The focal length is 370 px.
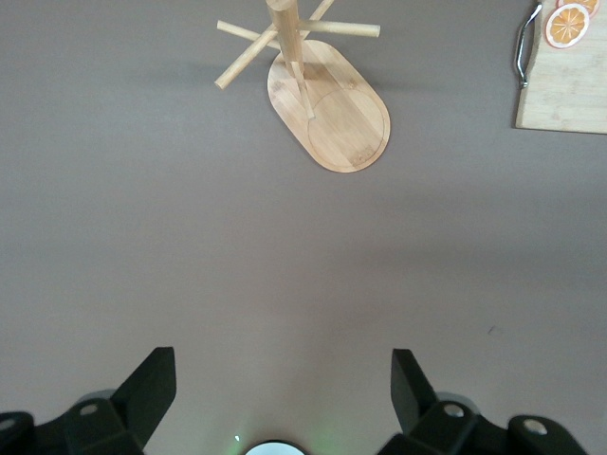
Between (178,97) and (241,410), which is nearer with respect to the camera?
(178,97)

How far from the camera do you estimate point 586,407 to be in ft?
2.268

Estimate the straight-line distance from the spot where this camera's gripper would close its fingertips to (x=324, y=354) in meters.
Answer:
0.536

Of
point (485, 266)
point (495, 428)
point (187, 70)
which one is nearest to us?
point (495, 428)

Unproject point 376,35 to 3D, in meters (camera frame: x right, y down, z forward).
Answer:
(0.063, -0.179, 0.333)

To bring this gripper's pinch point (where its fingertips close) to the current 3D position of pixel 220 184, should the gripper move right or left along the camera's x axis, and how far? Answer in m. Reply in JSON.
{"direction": "left", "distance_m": 0.132}

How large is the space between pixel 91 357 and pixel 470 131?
77.9 centimetres

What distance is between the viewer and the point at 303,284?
0.644 metres

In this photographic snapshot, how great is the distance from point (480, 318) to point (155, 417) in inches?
25.35

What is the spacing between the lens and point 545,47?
0.541 m

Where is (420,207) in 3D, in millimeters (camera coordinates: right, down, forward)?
(190, -41, 612)

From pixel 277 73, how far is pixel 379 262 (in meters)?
0.349

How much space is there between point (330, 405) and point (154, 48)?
688 millimetres

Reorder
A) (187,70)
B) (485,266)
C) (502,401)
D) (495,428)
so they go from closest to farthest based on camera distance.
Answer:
(495,428) < (187,70) < (485,266) < (502,401)

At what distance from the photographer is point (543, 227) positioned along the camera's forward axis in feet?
2.024

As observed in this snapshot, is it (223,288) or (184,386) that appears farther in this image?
(184,386)

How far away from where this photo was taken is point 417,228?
62.0cm

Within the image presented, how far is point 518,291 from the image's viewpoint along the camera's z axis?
0.642 meters

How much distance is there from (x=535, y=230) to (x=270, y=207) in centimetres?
44.9

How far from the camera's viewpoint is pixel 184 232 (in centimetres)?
62.6

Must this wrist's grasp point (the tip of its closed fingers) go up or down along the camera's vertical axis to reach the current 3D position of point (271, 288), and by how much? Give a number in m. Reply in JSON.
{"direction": "down", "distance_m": 0.038}

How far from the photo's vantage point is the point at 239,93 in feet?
1.891

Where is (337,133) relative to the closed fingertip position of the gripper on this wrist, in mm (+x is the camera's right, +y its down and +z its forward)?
(58, -217, 415)

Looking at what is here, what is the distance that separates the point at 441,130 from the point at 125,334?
0.654m

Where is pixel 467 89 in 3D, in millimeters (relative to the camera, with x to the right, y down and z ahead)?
(251, -222, 571)

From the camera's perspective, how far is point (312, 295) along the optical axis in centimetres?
64.8

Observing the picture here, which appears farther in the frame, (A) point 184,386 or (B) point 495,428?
(A) point 184,386
